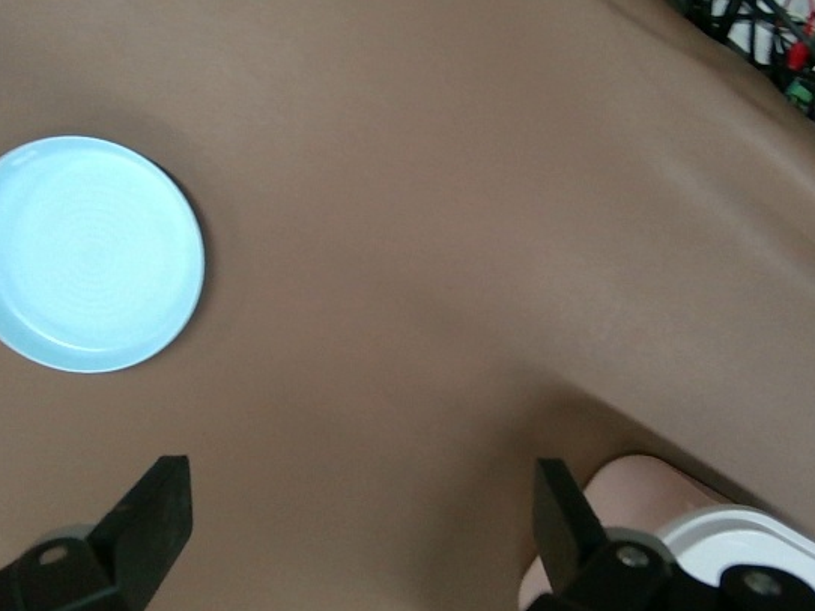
Tool tip moves 50 cm along its heading. Still short of the plate located at [81, 244] afterwards? Answer in JSON.
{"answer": false}
Camera view: the plate located at [81, 244] left or right of the gripper? Answer in JSON.
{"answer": "left"}
Gripper-frame vertical error to the plate located at [81, 244] in cm? Answer in JSON. Count up as positive.
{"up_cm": 6}
